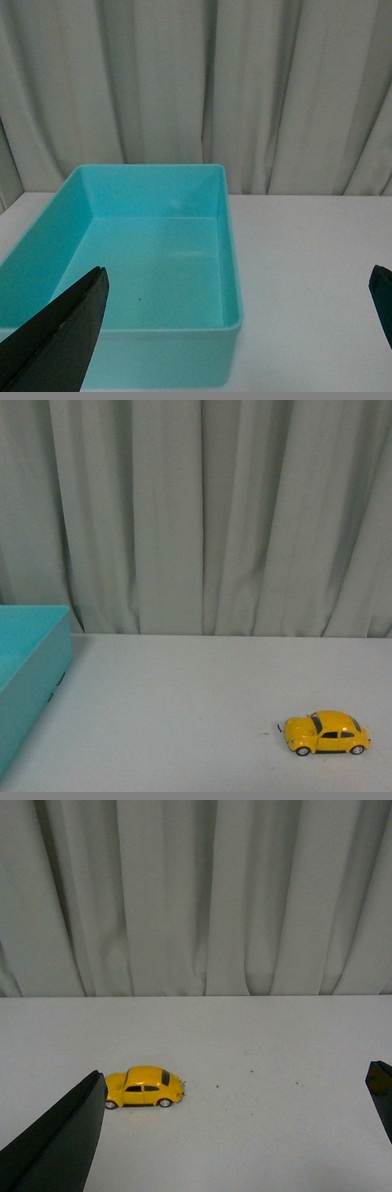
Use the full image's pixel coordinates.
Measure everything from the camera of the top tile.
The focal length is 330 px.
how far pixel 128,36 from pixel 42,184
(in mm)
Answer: 320 mm
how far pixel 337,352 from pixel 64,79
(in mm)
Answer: 546 mm
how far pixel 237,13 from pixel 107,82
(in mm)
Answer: 216 mm
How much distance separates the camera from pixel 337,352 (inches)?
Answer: 13.8 in
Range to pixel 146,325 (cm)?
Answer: 38.1 cm
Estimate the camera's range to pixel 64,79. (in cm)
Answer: 53.0 cm
